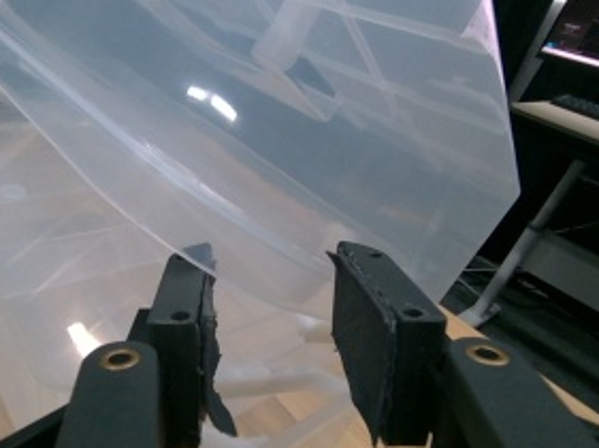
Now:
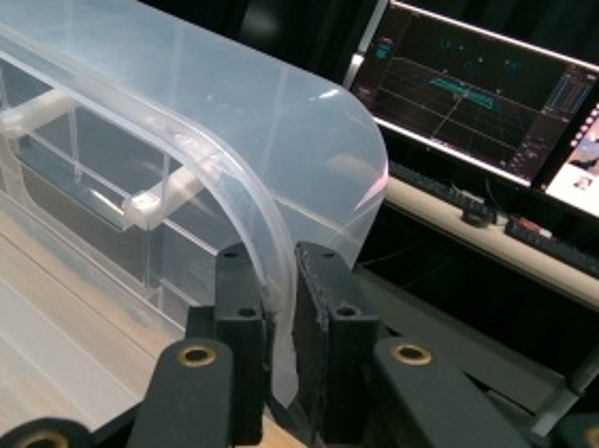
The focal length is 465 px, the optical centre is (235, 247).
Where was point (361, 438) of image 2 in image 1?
on the gripper
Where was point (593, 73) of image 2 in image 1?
out of view
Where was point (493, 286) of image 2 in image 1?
out of view
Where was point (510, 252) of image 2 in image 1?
out of view
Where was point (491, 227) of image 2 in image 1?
out of view
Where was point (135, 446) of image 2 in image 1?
on the gripper
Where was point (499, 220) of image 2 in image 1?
out of view
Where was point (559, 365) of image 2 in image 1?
out of view
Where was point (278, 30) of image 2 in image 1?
out of view
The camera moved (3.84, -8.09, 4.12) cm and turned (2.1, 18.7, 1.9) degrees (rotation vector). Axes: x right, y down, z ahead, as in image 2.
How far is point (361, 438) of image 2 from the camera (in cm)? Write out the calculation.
In image 1: it moves with the camera, so can't triangulate
Estimated depth ≈ 8.0 cm
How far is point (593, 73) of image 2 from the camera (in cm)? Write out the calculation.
In image 1: out of view, so can't triangulate
Estimated depth ≈ 126.3 cm
